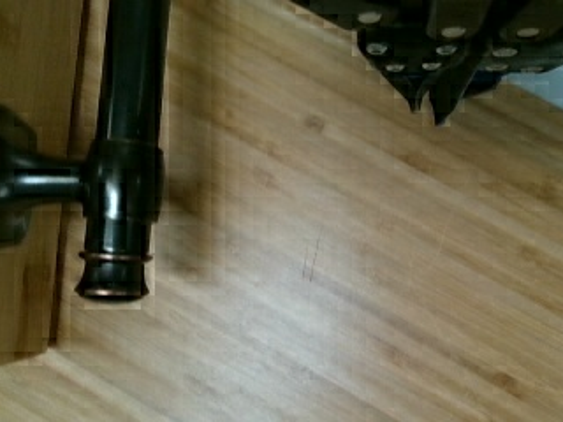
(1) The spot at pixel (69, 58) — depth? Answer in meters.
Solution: ~0.266 m
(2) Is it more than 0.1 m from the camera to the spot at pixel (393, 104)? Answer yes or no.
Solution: yes
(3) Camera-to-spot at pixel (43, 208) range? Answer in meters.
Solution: ~0.252 m
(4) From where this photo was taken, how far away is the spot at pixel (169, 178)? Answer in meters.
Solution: ~0.272 m
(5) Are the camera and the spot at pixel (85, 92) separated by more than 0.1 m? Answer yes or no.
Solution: yes
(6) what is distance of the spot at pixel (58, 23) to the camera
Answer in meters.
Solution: ~0.254 m
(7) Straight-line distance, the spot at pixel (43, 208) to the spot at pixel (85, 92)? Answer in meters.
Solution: ~0.064 m
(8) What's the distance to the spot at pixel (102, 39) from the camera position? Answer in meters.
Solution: ~0.281 m
